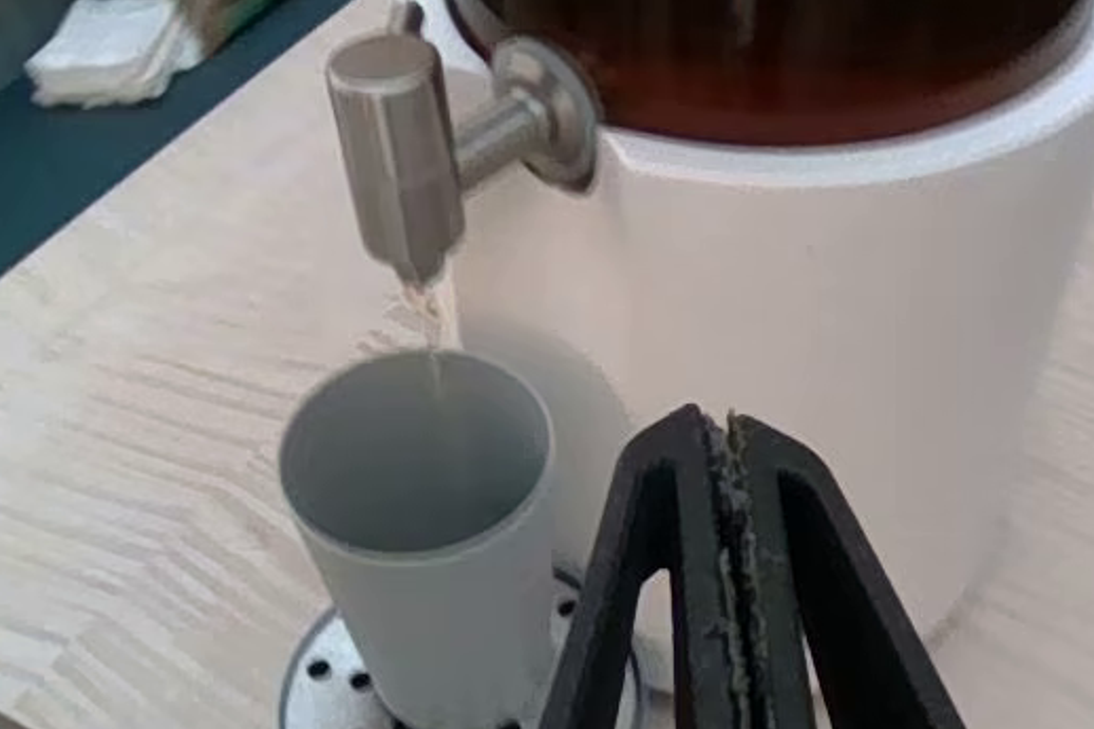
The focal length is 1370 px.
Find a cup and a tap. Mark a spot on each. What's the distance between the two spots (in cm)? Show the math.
Cup: at (421, 444), depth ≈ 40.4 cm
Tap: at (421, 159), depth ≈ 30.3 cm
Gap across the image ≈ 5.9 cm
Depth gap = 40.4 - 30.3 = 10.1 cm
Total distance = √(gap across the image² + depth gap²) = √(5.9² + 10.1²) = 11.7 cm
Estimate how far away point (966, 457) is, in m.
0.42
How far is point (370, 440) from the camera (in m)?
0.40
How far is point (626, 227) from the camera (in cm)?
34.1
